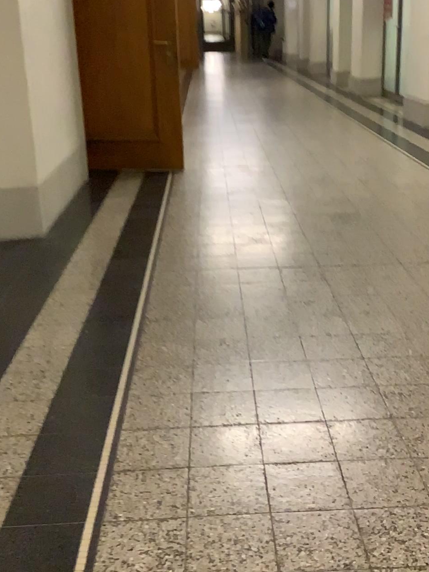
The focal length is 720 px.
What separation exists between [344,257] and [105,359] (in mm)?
1409

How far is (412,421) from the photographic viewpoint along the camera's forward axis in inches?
83.7

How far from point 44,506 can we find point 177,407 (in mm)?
550

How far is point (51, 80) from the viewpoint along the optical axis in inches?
181

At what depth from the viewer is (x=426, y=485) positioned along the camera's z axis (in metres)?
1.84

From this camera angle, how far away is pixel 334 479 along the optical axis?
1885 mm

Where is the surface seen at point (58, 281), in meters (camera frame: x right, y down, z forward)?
(-0.71, -0.02, 3.32)

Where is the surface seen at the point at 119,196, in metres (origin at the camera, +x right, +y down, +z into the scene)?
(-0.63, -0.60, 4.81)

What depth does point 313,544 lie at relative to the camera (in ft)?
5.48

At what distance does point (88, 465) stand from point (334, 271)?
1.69 metres

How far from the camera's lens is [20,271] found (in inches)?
136

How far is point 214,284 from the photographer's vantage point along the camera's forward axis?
322 cm

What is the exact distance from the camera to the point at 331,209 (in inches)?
167

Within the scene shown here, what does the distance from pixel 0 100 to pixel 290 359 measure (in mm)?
2251

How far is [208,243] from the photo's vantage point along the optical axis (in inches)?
148

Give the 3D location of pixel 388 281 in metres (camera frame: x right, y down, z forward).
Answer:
(0.77, -0.02, 3.17)
